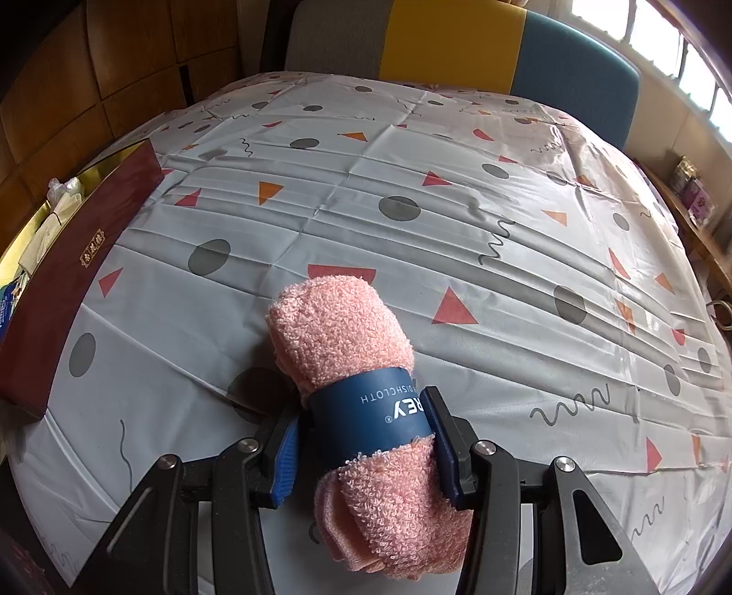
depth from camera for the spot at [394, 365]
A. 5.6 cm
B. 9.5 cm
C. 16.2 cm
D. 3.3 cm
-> B.
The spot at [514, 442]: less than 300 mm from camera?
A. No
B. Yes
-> B.
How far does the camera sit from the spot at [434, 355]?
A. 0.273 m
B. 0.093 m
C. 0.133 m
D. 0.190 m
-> C.
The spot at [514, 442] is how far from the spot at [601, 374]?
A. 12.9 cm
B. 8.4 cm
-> B.
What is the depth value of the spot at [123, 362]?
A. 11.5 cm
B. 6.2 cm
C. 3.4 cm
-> A.
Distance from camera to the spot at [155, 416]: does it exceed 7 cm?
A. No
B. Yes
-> B.
